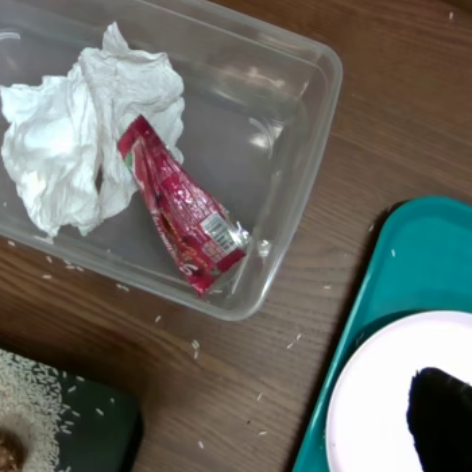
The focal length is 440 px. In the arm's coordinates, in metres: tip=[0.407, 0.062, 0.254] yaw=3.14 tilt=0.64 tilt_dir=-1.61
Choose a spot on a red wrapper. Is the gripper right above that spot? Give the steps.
Red wrapper: pixel (202, 238)
Going straight down, the gripper lands at: (192, 333)
Gap right in the picture ≈ 0.007 m
Gap up in the picture ≈ 0.074 m
Picture right, in the arm's axes = (cos(yaw), sin(yaw)) = (cos(3.14), sin(3.14)) = (-1.000, 0.002)
Picture up, in the arm's axes = (-sin(yaw), cos(yaw)) = (-0.002, -1.000)
Move = gap right × picture right + gap up × picture up = 0.007 × (-1.000, 0.002) + 0.074 × (-0.002, -1.000) = (-0.007, -0.074) m
Target = tip + move = (0.407, 0.062) + (-0.007, -0.074) = (0.400, -0.012) m
Distance to move = √((-0.007)² + (-0.074)²) = 0.074 m
Lined up (within 0.02 m)? 0.074 ≥ 0.02, so no
